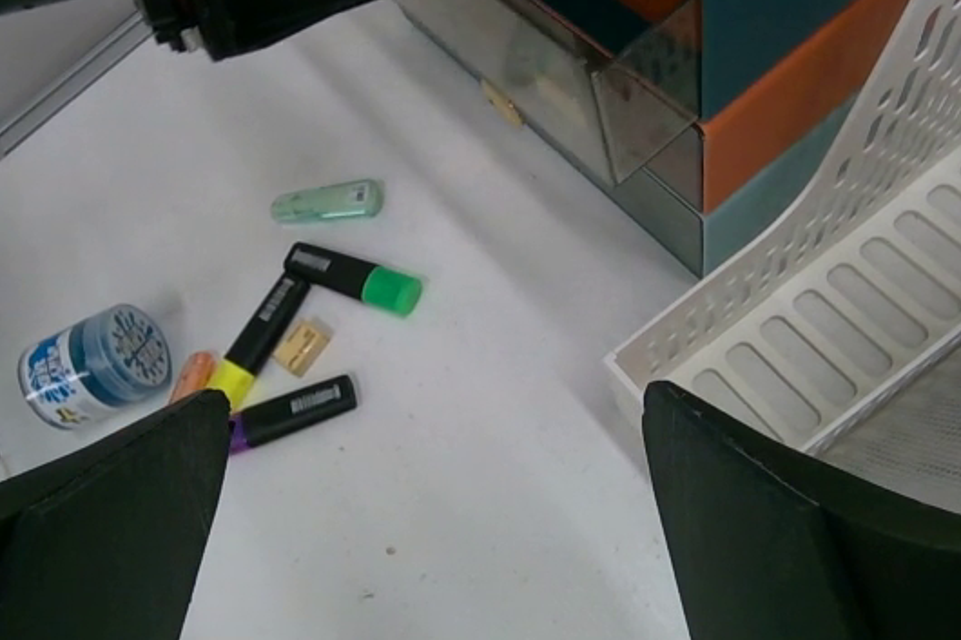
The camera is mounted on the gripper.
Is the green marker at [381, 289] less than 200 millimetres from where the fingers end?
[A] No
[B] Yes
[A]
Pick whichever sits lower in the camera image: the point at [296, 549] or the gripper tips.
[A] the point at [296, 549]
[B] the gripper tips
[A]
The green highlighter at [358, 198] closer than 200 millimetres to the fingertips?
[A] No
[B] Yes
[A]
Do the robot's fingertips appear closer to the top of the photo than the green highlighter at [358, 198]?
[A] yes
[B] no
[B]
